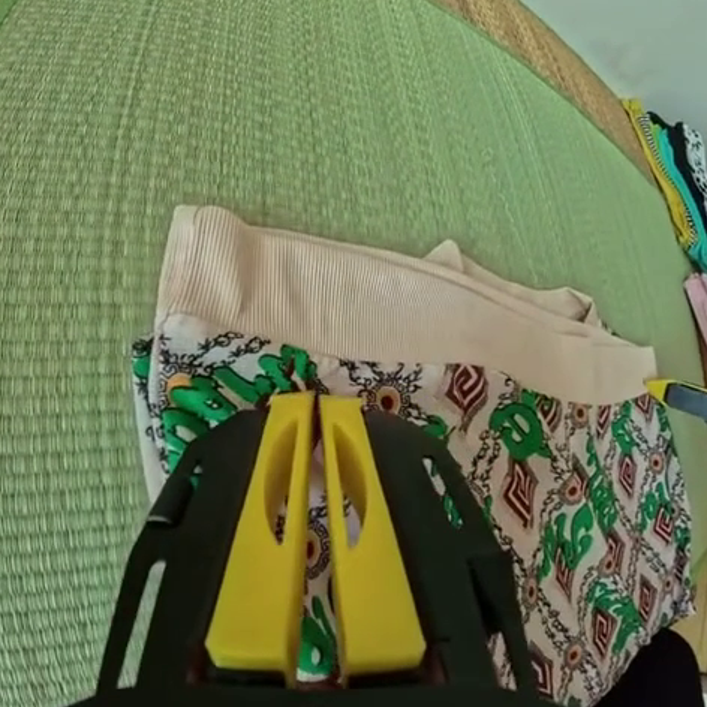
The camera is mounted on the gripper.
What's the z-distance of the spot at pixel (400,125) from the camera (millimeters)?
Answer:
344 millimeters, roughly.
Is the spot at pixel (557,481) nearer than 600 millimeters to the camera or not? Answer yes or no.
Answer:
Yes.
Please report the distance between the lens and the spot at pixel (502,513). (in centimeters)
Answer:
About 27.3 centimeters from the camera.
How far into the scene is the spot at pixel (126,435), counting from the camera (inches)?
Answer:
Roughly 6.8 inches from the viewpoint.
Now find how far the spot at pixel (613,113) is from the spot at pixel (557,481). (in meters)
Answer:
roughly 1.008 meters
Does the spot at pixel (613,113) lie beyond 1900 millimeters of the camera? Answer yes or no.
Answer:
No.
